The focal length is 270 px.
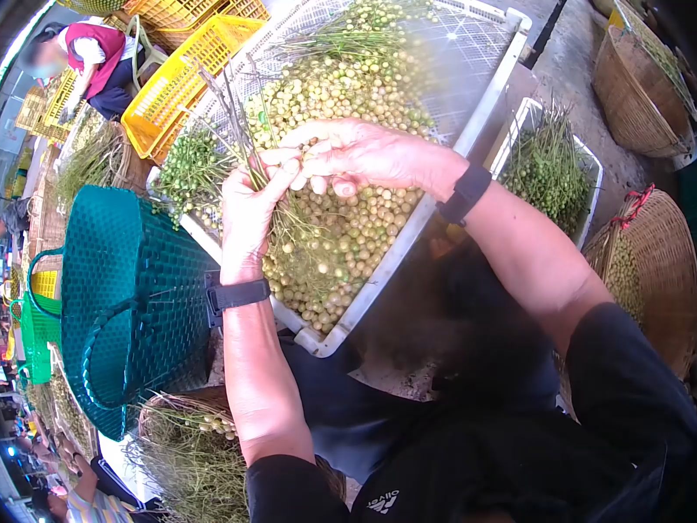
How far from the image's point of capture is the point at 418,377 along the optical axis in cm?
68.5

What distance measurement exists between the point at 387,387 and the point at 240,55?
985 mm

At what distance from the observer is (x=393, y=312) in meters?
0.711

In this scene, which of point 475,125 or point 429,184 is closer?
point 429,184

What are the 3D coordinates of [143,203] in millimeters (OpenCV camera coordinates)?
(-411, -117, 416)

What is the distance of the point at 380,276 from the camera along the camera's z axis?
1.258 feet

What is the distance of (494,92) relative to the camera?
0.333 meters

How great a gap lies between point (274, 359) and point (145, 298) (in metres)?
0.351

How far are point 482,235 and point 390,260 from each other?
0.165 m

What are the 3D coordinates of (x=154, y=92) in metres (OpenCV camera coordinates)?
(-0.761, -0.680, 0.694)

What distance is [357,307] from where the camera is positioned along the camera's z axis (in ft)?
1.283

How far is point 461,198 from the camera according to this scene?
8.63 inches

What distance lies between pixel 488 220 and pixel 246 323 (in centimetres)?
25.6

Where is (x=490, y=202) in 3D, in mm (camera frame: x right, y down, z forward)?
(127, -51, 211)

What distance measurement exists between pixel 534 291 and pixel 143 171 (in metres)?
1.051

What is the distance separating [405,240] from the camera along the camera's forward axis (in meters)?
0.377

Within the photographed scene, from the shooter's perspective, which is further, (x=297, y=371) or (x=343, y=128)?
(x=297, y=371)

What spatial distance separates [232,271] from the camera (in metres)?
0.255

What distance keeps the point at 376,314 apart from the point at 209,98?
0.717 m

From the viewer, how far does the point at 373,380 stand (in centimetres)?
71.7
